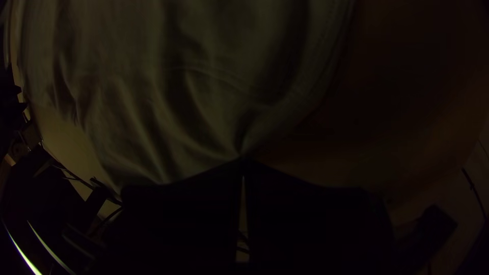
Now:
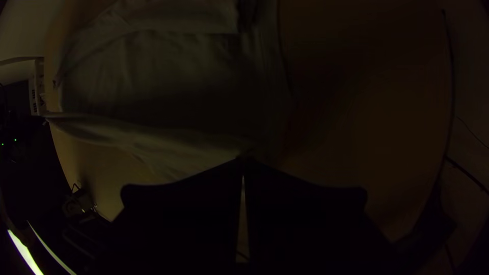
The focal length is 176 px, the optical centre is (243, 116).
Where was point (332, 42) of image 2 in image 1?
out of view
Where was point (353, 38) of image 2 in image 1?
out of view
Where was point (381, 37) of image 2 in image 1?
out of view
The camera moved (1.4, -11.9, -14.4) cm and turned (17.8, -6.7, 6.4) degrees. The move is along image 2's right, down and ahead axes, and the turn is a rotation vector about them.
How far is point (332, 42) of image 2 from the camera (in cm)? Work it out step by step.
Match in image 1: out of view, so can't triangulate
Depth by eye ≈ 15.9 cm
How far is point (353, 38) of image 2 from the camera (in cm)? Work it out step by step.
Match in image 1: out of view, so can't triangulate
Depth by eye ≈ 15.3 cm
